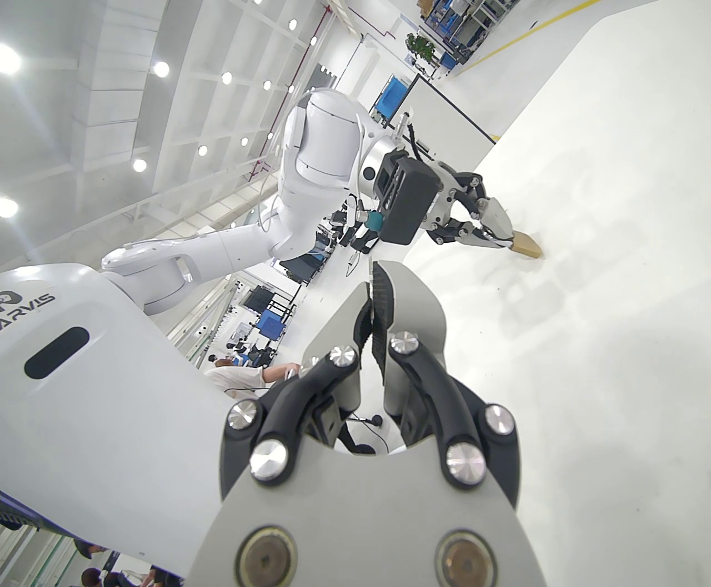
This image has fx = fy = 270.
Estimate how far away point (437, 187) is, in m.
0.21
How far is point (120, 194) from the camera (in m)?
3.85
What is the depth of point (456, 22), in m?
4.52
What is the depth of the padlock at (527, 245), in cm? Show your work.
Real size ≈ 3.5 cm
Endpoints: (513, 240), (542, 250)
Size in pixels = √((542 - 513)² + (250 - 240)²) = 31 px
Depth = focal length × real size / size in pixels = 270 × 3.5 / 31 = 30.5 cm
